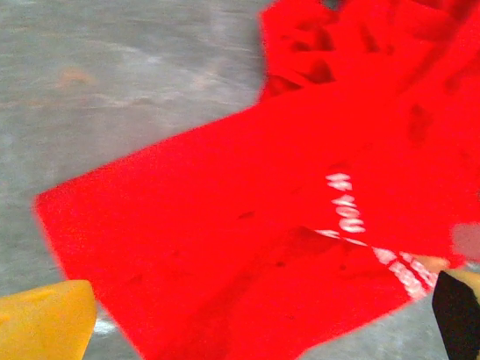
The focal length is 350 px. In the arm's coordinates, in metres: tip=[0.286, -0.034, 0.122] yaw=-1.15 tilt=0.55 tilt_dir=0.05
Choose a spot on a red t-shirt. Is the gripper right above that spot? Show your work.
Red t-shirt: at (246, 240)
Where the gripper would land: (226, 235)
Error right in the image ≈ 0.011 m
Error up in the image ≈ -0.004 m
Image right, in the arm's axes = (cos(yaw), sin(yaw)) = (cos(-1.15), sin(-1.15)) = (0.408, -0.913)
Image up, in the arm's axes = (-sin(yaw), cos(yaw)) = (0.913, 0.408)
Move = error right * image right + error up * image up = 0.011 * (0.408, -0.913) + (-0.004) * (0.913, 0.408) = (0.001, -0.012) m
New position = tip + move = (0.286, -0.034) + (0.001, -0.012) = (0.287, -0.046) m
Length of the move = sqrt(0.001^2 + (-0.012)^2) = 0.012 m
Lined up (within 0.02 m)? 0.012 < 0.02, so yes
